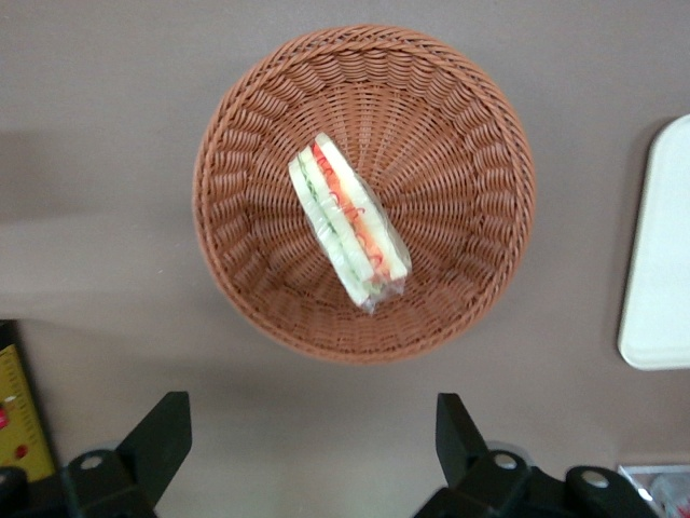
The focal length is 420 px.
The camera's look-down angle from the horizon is 72°.
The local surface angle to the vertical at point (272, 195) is 83°.
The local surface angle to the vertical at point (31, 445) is 0°.
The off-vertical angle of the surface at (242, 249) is 29°.
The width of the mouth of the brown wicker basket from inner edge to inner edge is 271 mm.
